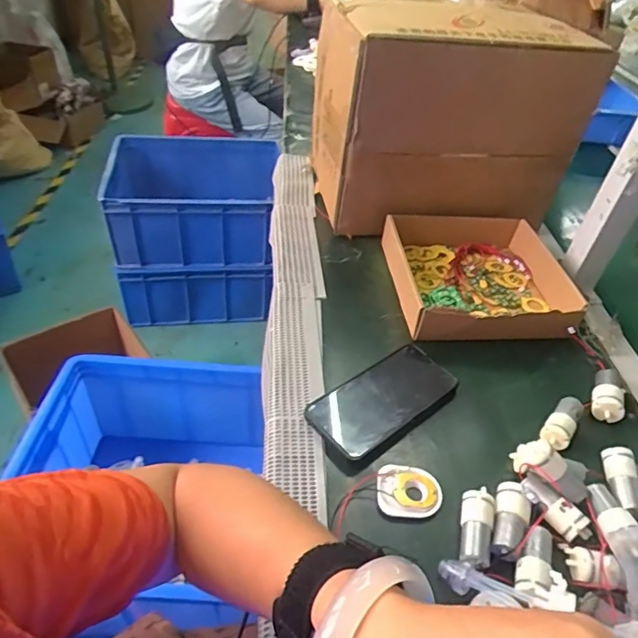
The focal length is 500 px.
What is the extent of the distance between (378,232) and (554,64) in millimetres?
302

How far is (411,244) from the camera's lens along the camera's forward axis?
741mm

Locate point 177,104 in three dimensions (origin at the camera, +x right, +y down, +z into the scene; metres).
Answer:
(-0.474, -0.723, 1.699)

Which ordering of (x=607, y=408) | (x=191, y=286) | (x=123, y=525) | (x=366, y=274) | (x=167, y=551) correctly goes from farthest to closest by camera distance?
(x=191, y=286) → (x=366, y=274) → (x=607, y=408) → (x=167, y=551) → (x=123, y=525)

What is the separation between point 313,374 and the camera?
1.805ft

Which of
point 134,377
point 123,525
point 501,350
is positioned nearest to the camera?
point 123,525

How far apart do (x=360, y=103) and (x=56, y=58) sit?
88.80 inches

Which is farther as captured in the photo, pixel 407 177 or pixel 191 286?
pixel 191 286

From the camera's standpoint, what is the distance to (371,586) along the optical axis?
0.662 ft

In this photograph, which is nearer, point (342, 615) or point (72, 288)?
point (342, 615)

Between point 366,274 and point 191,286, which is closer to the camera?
point 366,274

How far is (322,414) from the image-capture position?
501 millimetres

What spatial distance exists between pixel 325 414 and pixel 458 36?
0.476m

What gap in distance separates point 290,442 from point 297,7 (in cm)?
143.3

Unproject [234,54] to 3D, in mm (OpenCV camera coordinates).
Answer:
(-274, -861, 1643)

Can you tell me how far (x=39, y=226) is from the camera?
73.43 inches

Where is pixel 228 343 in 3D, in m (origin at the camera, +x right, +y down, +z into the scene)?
(-0.285, 0.078, 1.586)

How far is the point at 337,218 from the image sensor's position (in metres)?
0.726

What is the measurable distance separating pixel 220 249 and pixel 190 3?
74.6cm

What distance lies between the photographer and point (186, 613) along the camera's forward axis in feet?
2.118

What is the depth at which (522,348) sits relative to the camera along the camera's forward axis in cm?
61.9

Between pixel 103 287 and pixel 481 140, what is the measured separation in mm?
1280

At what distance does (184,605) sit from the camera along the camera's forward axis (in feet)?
2.118
